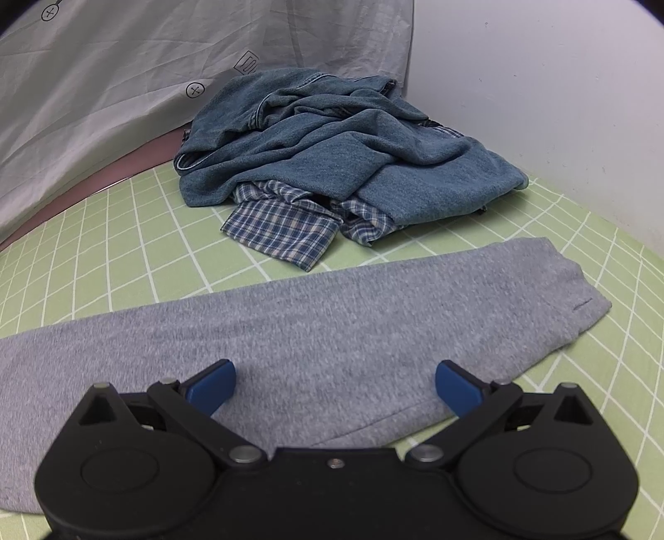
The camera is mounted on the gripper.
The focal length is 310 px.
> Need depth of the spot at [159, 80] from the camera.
The camera depth at the spot at [159, 80] is 12.4 inches.
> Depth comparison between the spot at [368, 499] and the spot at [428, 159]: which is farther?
Between the spot at [368, 499] and the spot at [428, 159], the greater distance from the camera belongs to the spot at [428, 159].
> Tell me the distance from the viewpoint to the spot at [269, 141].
From the viewpoint of this photo, the spot at [269, 141] is 10.6 inches away.
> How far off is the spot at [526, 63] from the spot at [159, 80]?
From the spot at [159, 80] to the spot at [526, 63] it is 20.4 inches.
